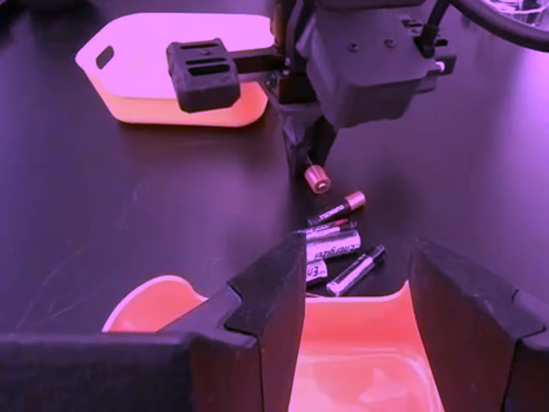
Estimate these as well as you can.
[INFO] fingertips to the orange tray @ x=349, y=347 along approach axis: 7.7 cm
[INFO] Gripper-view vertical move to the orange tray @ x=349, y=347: down
